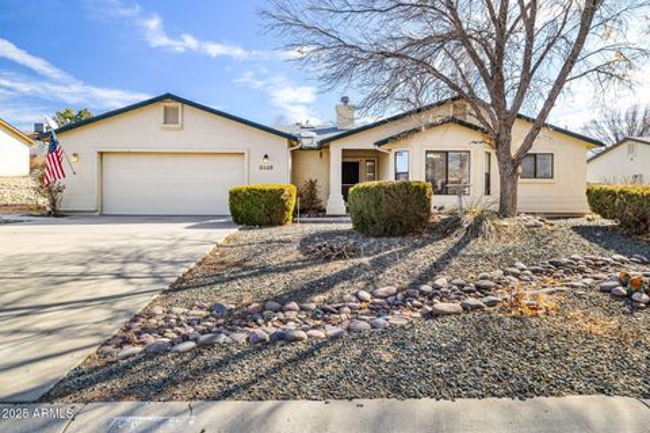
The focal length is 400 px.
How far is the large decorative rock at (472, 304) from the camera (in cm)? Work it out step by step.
Edges: (460, 305), (483, 303)
Actual size ≈ 22.6 cm
Size in pixels = √((483 - 460)² + (305 - 303)²) = 23 px
Depth = focal length · actual size / size in pixels = 400 · 22.6 / 23 = 393.0 cm
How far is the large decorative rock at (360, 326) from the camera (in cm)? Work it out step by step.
Edges: (348, 326), (371, 326)
Actual size ≈ 20.3 cm
Size in pixels = 371 - 348 = 23 px
Depth = focal length · actual size / size in pixels = 400 · 20.3 / 23 = 353.0 cm
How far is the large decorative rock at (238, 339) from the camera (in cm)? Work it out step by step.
Edges: (228, 335), (248, 335)
Actual size ≈ 16.2 cm
Size in pixels = 248 - 228 = 20 px
Depth = focal length · actual size / size in pixels = 400 · 16.2 / 20 = 324.0 cm
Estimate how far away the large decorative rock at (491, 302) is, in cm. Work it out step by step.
Edges: (481, 300), (501, 300)
Actual size ≈ 20.3 cm
Size in pixels = 501 - 481 = 20 px
Depth = focal length · actual size / size in pixels = 400 · 20.3 / 20 = 406.0 cm
